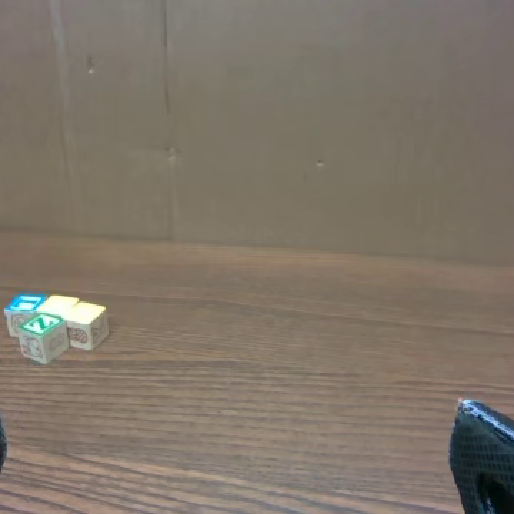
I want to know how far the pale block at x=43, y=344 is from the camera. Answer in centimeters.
~39.8 centimeters
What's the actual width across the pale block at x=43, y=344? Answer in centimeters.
~3.8 centimeters
